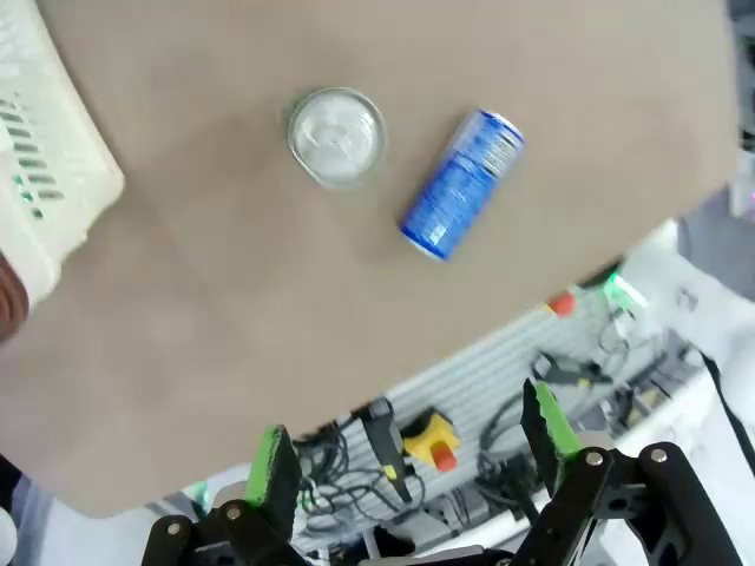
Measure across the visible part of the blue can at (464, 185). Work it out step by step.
Real span ≈ 5.5 cm
Endpoints: (437, 167), (489, 201)
Apparent span = √((489 − 437)² + (201 − 167)²) = 62 px
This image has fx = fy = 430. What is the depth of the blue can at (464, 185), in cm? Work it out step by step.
Distance from the camera = focal length × real span ÷ apparent span = 430 × 5.5 ÷ 62 = 38.1 cm
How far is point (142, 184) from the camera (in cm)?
30.6
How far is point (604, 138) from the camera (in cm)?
41.6
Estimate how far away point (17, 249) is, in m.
0.139
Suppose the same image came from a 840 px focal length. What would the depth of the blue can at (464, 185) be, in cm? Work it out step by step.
Distance from the camera = focal length × real span ÷ apparent span = 840 × 5.5 ÷ 62 = 74.5 cm
